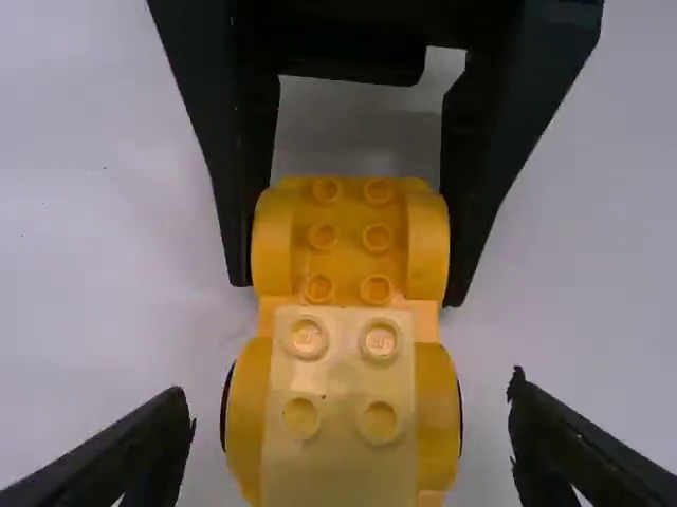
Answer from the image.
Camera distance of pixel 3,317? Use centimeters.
14.0 centimeters
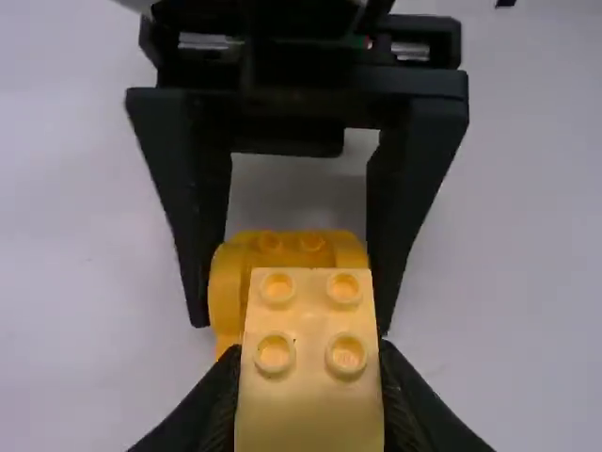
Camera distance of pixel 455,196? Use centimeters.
18.1 centimeters
